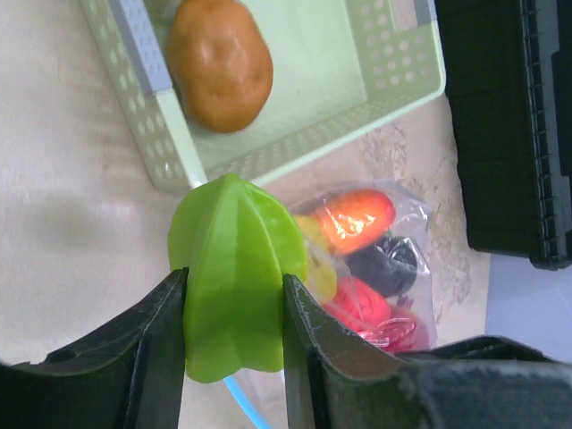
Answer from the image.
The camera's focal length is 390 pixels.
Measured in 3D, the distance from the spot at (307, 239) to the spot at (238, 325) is 172 mm.
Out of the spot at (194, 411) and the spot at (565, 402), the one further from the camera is the spot at (194, 411).
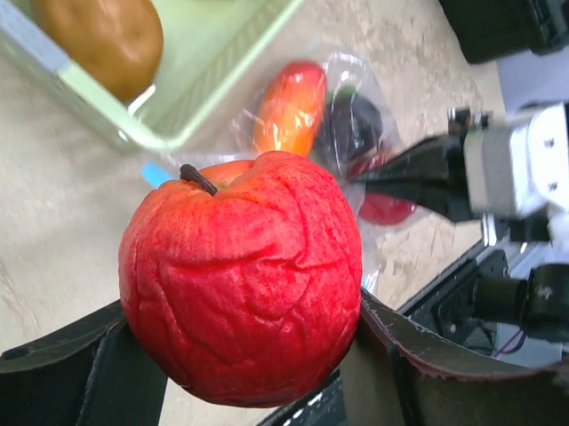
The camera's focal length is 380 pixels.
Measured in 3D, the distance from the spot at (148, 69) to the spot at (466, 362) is 236 mm.
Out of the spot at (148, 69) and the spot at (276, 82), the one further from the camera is the spot at (276, 82).
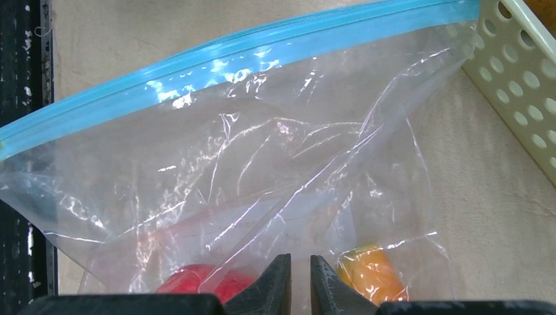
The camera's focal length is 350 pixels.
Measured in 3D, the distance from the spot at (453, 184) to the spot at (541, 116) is 59 mm.
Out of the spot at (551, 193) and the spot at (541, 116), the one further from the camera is the spot at (551, 193).
